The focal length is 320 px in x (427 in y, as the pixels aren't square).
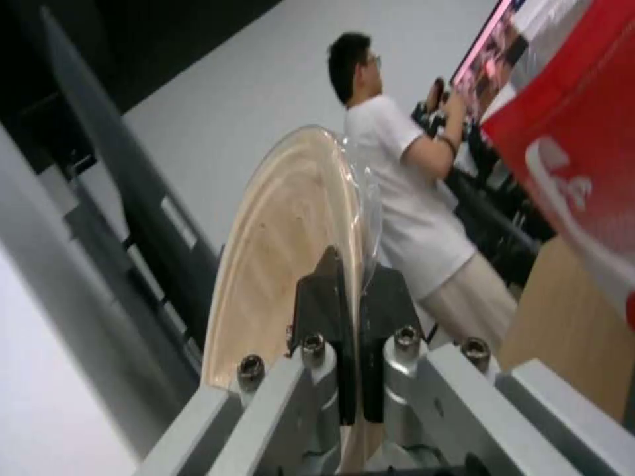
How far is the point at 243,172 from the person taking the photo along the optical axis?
2.72 metres

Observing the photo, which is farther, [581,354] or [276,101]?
[276,101]

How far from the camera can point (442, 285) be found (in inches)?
45.11

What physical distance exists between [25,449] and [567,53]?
69.4 centimetres

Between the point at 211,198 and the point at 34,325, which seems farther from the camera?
the point at 211,198

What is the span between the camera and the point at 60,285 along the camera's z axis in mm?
651

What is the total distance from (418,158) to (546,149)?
890mm

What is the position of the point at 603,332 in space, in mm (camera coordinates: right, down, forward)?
(395, 94, 442)

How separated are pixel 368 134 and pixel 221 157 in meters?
1.83

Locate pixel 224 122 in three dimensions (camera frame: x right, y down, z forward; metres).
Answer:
(-0.814, -0.779, 2.810)

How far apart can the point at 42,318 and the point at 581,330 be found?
2.692 ft

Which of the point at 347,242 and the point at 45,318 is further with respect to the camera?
the point at 45,318

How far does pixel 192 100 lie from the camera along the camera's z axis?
2.81 meters

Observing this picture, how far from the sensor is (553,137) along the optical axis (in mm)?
269

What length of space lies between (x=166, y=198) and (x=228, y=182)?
222.7cm

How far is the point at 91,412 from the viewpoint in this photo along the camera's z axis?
47.1 centimetres

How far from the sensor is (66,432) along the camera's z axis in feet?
1.50

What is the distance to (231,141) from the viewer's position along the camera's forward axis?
9.115ft

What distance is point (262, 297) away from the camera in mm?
212

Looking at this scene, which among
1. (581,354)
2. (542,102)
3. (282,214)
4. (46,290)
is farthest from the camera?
(46,290)

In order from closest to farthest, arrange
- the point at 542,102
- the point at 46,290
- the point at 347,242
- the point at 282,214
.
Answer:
the point at 347,242
the point at 282,214
the point at 542,102
the point at 46,290

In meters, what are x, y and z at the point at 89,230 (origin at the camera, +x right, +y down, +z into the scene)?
(-0.468, -0.017, 0.655)

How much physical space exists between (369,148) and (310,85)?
1978mm
